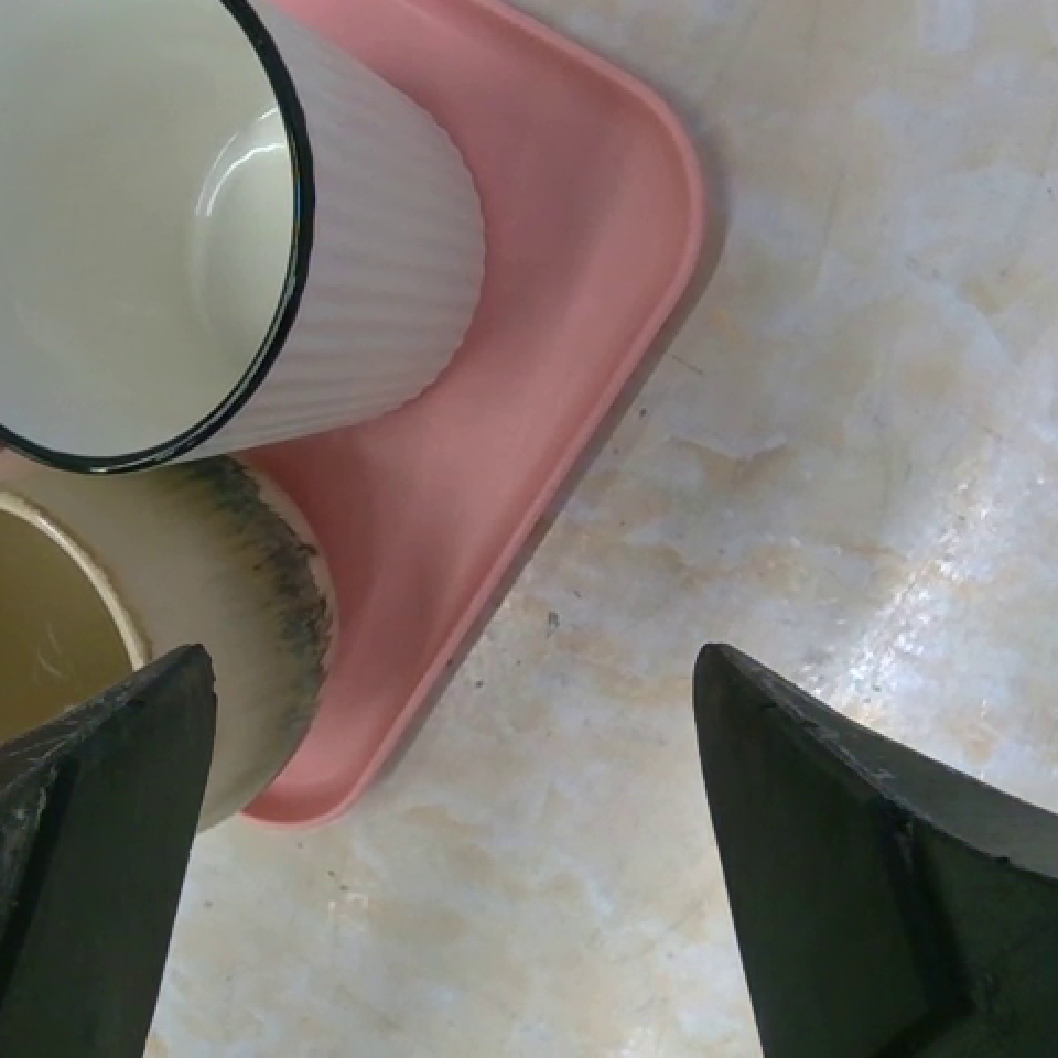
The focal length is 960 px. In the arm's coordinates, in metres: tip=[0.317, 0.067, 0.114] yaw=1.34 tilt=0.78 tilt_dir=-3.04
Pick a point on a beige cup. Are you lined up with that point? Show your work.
Beige cup: at (34, 574)
Where the gripper would land, going straight down: (583, 562)
Offset right in the picture ≈ -0.123 m
Offset up in the picture ≈ -0.001 m
Picture right, in the arm's axes = (cos(yaw), sin(yaw)) = (cos(1.34), sin(1.34)) = (0.229, 0.973)
Picture up, in the arm's axes = (-sin(yaw), cos(yaw)) = (-0.973, 0.229)
Move = offset right × picture right + offset up × picture up = -0.123 × (0.229, 0.973) + (-0.001) × (-0.973, 0.229) = (-0.027, -0.120) m
Target = tip + move = (0.317, 0.067) + (-0.027, -0.120) = (0.290, -0.053) m
Distance to move = √((-0.027)² + (-0.120)²) = 0.123 m
Lined up (within 0.02 m)? 0.123 ≥ 0.02, so no
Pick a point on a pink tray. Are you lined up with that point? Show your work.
Pink tray: at (422, 490)
Where the gripper would land, going straight down: (583, 562)
Offset right in the picture ≈ -0.044 m
Offset up in the picture ≈ 0.016 m
Picture right, in the arm's axes = (cos(yaw), sin(yaw)) = (cos(1.34), sin(1.34)) = (0.229, 0.973)
Picture up, in the arm's axes = (-sin(yaw), cos(yaw)) = (-0.973, 0.229)
Move = offset right × picture right + offset up × picture up = -0.044 × (0.229, 0.973) + 0.016 × (-0.973, 0.229) = (-0.026, -0.039) m
Target = tip + move = (0.317, 0.067) + (-0.026, -0.039) = (0.291, 0.028) m
Distance to move = √((-0.026)² + (-0.039)²) = 0.047 m
Lined up (within 0.02 m)? 0.047 ≥ 0.02, so no
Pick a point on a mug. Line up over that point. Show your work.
Mug: at (184, 225)
Where the gripper would land, going straight down: (583, 562)
Offset right in the picture ≈ -0.111 m
Offset up in the picture ≈ 0.087 m
Picture right, in the arm's axes = (cos(yaw), sin(yaw)) = (cos(1.34), sin(1.34)) = (0.229, 0.973)
Picture up, in the arm's axes = (-sin(yaw), cos(yaw)) = (-0.973, 0.229)
Move = offset right × picture right + offset up × picture up = -0.111 × (0.229, 0.973) + 0.087 × (-0.973, 0.229) = (-0.110, -0.088) m
Target = tip + move = (0.317, 0.067) + (-0.110, -0.088) = (0.207, -0.021) m
Distance to move = √((-0.110)² + (-0.088)²) = 0.141 m
Lined up before the move (within 0.02 m)? 0.141 ≥ 0.02, so no
